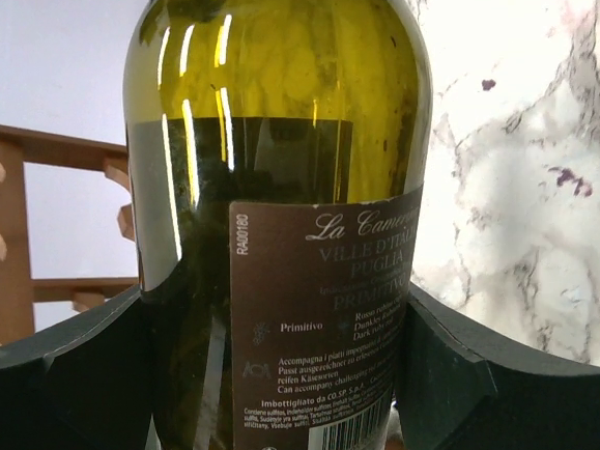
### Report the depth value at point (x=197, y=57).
7.5 cm

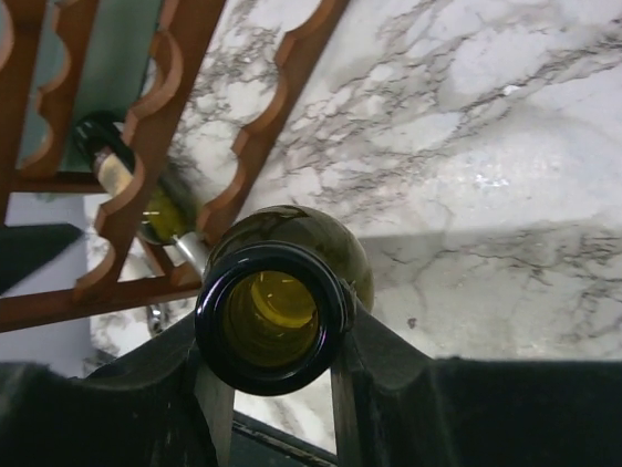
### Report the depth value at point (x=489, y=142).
30.4 cm

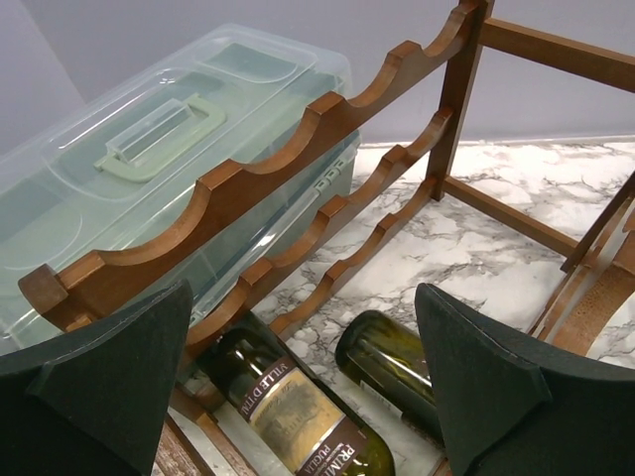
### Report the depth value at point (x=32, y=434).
6.7 cm

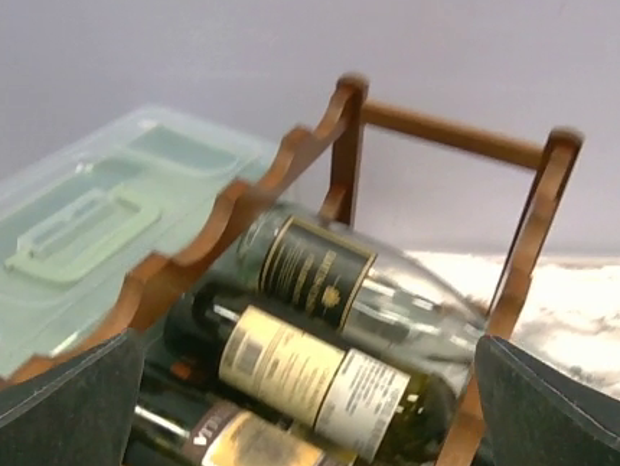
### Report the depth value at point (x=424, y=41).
61.7 cm

